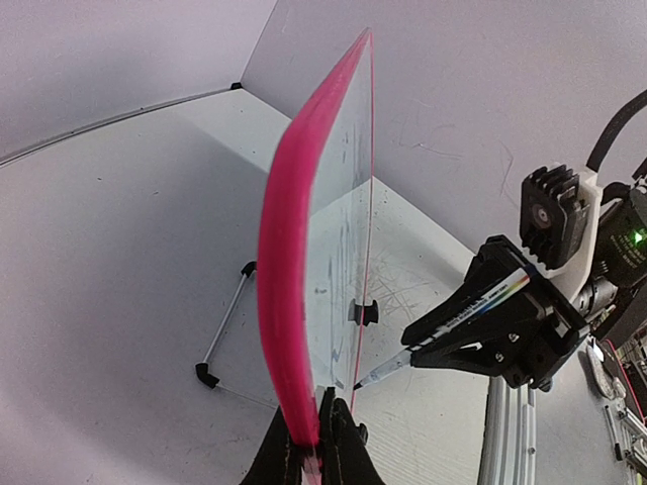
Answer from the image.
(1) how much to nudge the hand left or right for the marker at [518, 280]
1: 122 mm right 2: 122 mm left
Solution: 1
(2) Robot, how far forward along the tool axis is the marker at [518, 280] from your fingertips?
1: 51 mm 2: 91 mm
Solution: 2
